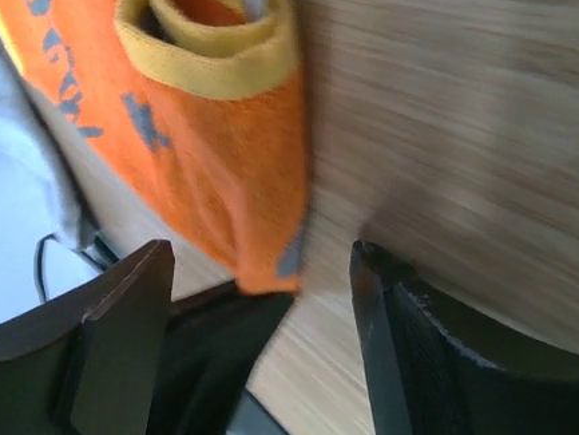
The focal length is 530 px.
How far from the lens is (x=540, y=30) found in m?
0.079

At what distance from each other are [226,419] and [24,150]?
14.94 inches

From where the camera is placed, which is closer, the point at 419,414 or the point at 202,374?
the point at 419,414

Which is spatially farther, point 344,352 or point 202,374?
point 344,352

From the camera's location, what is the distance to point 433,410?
8.2 centimetres

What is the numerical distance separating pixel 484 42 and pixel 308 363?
179 millimetres

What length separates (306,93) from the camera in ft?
0.437

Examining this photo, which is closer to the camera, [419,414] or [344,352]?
[419,414]

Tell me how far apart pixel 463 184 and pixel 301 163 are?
49 mm

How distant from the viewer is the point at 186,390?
6.81 inches

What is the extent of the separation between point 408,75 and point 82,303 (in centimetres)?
7.6

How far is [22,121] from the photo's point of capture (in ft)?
1.462

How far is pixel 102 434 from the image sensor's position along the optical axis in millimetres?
90

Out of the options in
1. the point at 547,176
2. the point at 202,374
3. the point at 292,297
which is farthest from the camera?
the point at 292,297

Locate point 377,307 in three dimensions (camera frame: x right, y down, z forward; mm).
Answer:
(20, 20, 120)

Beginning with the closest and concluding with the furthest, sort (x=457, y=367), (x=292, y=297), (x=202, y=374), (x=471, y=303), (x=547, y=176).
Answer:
(x=457, y=367) < (x=547, y=176) < (x=471, y=303) < (x=202, y=374) < (x=292, y=297)

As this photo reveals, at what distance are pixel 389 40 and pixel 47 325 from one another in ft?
0.266

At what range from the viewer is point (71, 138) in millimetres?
401

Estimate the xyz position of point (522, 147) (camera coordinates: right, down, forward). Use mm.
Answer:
(41, -12, 92)

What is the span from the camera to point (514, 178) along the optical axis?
9.7 centimetres

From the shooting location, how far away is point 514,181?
0.098 metres

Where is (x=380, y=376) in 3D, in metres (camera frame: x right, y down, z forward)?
(0.020, 0.036, 0.120)
